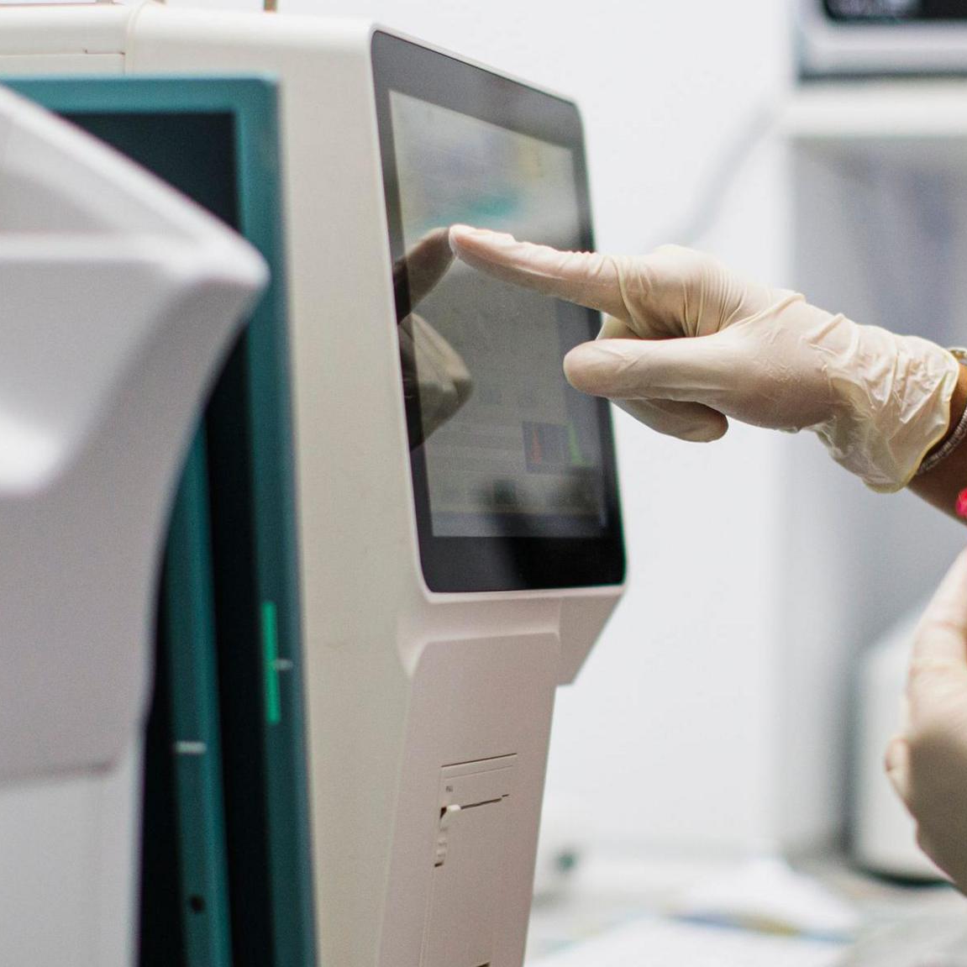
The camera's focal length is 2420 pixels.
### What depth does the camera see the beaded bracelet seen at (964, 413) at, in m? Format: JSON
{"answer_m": 0.982}

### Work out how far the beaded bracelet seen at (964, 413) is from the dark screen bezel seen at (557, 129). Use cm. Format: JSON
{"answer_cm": 20.0}

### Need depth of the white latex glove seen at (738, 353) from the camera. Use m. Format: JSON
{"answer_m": 0.926}

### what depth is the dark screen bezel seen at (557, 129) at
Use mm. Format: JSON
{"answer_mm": 938}

